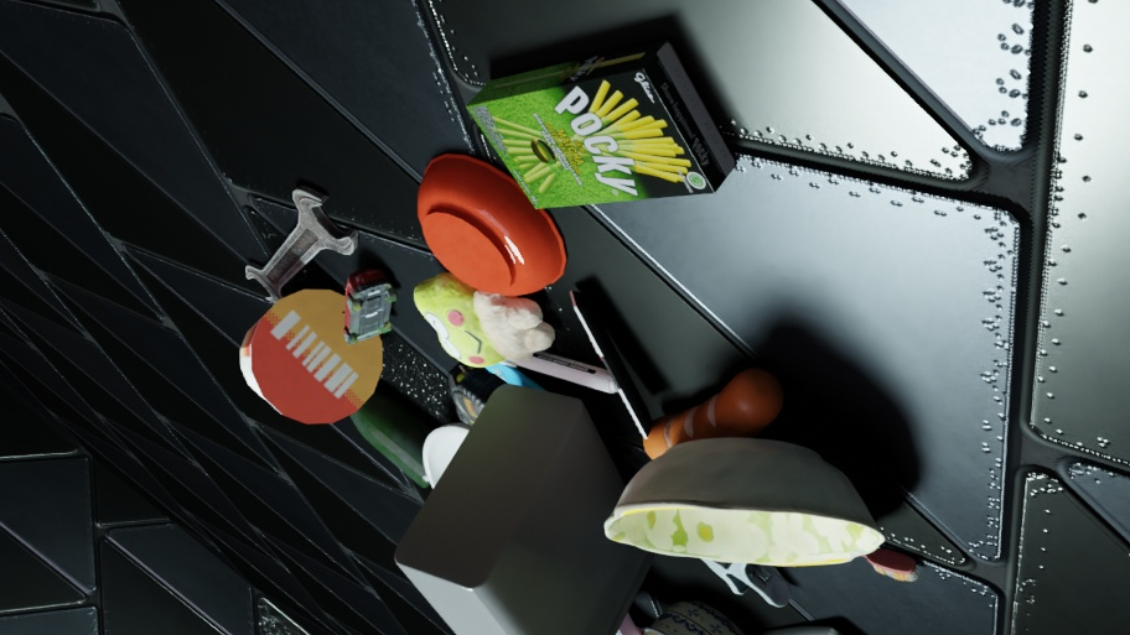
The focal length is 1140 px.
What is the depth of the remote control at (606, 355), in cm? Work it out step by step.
Edges: (574, 289), (649, 433)
Real size across the line of sight ≈ 11.8 cm
Size in the image = √((649 - 574)² + (433 - 289)²) = 162 px
Distance = focal length · real size / size in the image = 1140 · 11.8 / 162 = 83.0 cm
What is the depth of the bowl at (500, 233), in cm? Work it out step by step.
Edges: (430, 160), (553, 284)
Real size across the line of sight ≈ 12.2 cm
Size in the image = √((553 - 430)² + (284 - 160)²) = 175 px
Distance = focal length · real size / size in the image = 1140 · 12.2 / 175 = 79.5 cm
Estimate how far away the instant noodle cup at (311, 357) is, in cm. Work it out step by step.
Edges: (239, 356), (383, 356)
Real size across the line of sight ≈ 14.0 cm
Size in the image = 383 - 239 = 144 px
Distance = focal length · real size / size in the image = 1140 · 14.0 / 144 = 110.8 cm
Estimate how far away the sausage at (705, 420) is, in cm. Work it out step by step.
Edges: (649, 458), (777, 379)
Real size across the line of sight ≈ 10.6 cm
Size in the image = √((777 - 649)² + (458 - 379)²) = 150 px
Distance = focal length · real size / size in the image = 1140 · 10.6 / 150 = 80.6 cm
